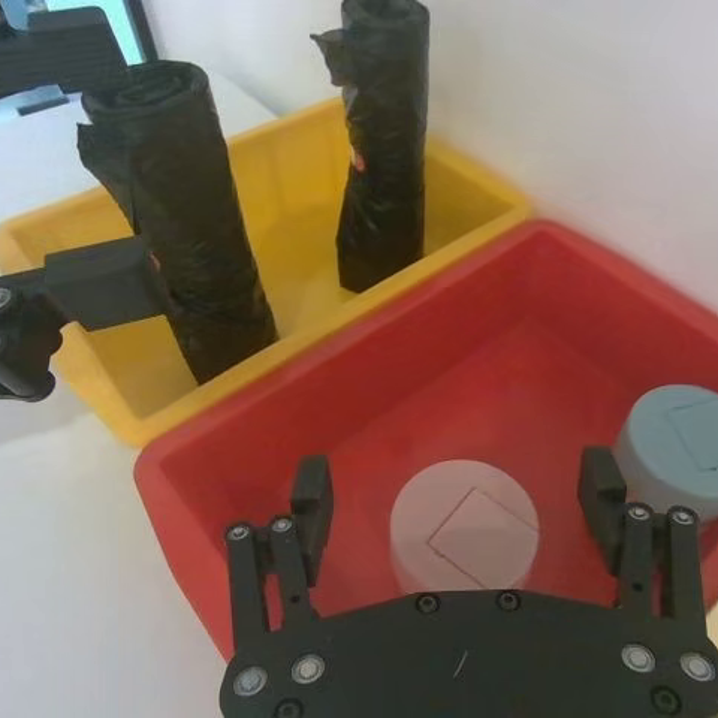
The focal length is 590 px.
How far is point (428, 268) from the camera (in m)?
0.29
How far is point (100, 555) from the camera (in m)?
0.27
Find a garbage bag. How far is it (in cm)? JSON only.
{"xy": [177, 210], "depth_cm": 23.6}
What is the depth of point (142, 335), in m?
0.34
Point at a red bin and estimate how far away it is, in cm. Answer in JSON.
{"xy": [549, 337], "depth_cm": 34.4}
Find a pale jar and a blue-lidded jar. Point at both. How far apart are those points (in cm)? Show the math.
Pale jar: at (462, 530), depth ≈ 19.1 cm
Blue-lidded jar: at (687, 446), depth ≈ 21.3 cm
Gap in the image plane ≈ 8.6 cm
Depth gap = 21.3 - 19.1 = 2.2 cm
Straight-line distance = √(gap in the image plane² + depth gap²) = √(8.6² + 2.2²) = 8.9 cm
